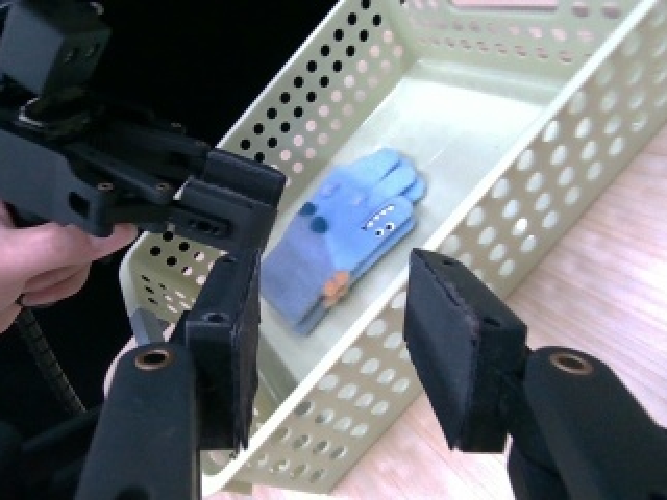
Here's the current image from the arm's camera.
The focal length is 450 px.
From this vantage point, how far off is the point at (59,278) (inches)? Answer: 8.5 in
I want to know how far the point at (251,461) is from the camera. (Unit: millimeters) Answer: 178 mm
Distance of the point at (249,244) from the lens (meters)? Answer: 0.194 m
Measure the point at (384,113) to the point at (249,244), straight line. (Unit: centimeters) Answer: 21.9 cm
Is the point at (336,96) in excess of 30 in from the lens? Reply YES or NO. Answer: NO
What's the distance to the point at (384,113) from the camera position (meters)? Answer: 0.368 m
